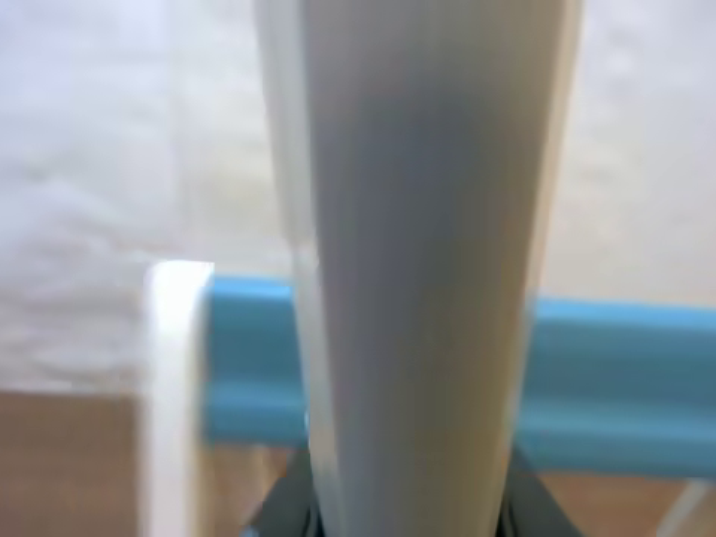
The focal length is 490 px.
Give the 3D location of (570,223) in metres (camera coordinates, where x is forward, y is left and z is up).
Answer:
(0.455, -0.206, 0.044)

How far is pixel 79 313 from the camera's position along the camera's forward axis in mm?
536

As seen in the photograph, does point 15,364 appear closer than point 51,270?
No

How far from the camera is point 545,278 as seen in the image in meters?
0.477

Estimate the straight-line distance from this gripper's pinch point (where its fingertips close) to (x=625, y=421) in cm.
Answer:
12.4

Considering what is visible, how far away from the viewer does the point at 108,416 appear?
1.703 ft

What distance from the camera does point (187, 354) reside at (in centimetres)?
19.4

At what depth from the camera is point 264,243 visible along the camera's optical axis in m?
0.483

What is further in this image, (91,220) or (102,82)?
(91,220)

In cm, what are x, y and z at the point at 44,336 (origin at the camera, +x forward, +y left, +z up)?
(55.3, 33.4, -7.3)

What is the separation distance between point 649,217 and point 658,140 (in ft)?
0.234

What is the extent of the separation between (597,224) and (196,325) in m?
0.398

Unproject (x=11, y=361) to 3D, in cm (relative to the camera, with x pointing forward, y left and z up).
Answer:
(57.0, 37.9, -10.3)

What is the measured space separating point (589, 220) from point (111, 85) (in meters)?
0.454

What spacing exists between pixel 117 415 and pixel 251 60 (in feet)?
1.230

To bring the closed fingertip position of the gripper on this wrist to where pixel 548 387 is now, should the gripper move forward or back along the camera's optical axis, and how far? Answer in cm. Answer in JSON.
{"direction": "forward", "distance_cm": 8.3}

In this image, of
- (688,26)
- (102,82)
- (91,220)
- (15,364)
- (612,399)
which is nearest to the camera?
(612,399)

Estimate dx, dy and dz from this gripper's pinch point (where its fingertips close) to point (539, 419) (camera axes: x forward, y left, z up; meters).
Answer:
(0.085, -0.060, -0.023)

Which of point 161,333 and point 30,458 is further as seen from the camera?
point 30,458

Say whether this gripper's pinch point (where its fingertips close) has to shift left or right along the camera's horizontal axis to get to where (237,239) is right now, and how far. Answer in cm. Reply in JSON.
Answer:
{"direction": "left", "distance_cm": 12.4}

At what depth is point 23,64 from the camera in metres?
0.455

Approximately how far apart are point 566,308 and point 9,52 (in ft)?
1.676

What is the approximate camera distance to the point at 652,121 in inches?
16.48

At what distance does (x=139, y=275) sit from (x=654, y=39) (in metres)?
0.527

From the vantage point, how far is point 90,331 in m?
0.543

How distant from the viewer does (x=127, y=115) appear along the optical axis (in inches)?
18.00

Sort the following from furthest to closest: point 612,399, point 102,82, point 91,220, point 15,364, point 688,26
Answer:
point 15,364 > point 91,220 > point 102,82 > point 688,26 > point 612,399
